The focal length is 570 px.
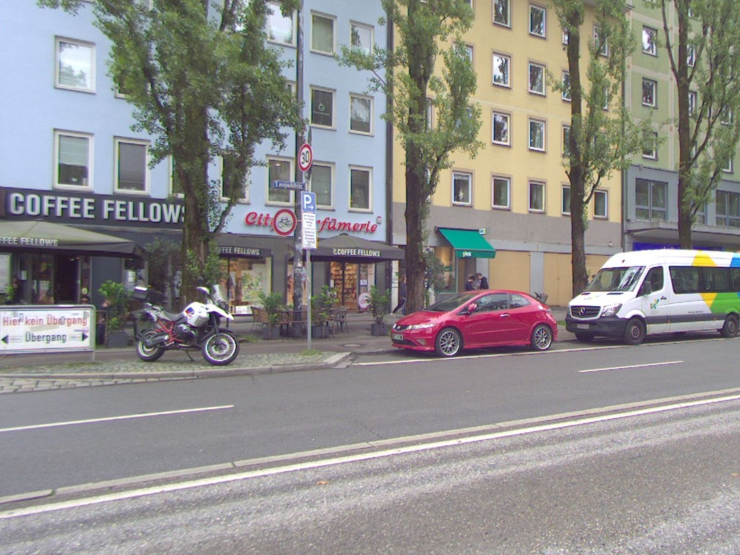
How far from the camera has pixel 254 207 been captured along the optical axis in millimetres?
21946

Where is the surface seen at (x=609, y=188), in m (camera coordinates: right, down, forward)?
(13.07, -4.68, 29.68)

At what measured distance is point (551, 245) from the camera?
27.9m

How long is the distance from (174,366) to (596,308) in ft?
33.8

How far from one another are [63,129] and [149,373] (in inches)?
515

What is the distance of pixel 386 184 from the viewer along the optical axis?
951 inches

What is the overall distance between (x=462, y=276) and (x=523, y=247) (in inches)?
135

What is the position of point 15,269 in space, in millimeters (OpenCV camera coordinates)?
(-12267, -281, 21207)

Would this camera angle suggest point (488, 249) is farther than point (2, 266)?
Yes

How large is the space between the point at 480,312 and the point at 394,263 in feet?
38.8

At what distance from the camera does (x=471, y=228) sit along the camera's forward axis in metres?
25.4

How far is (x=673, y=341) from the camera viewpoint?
14.0m

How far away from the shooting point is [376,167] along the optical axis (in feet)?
78.8

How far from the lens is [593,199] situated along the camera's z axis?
29826 mm

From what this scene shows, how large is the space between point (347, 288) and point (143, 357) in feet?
54.7

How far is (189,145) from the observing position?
1388 centimetres

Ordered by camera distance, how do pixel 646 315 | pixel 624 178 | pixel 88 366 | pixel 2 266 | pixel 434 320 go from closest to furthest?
pixel 88 366 < pixel 434 320 < pixel 646 315 < pixel 2 266 < pixel 624 178

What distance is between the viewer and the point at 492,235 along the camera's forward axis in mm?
26336

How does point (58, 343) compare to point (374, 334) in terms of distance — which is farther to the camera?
point (374, 334)

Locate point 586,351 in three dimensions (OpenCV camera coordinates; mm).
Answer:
(4680, 1545, 11800)

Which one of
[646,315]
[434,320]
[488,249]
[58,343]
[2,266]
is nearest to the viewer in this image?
[58,343]

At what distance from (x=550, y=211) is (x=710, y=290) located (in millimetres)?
12571

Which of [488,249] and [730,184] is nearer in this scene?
[488,249]
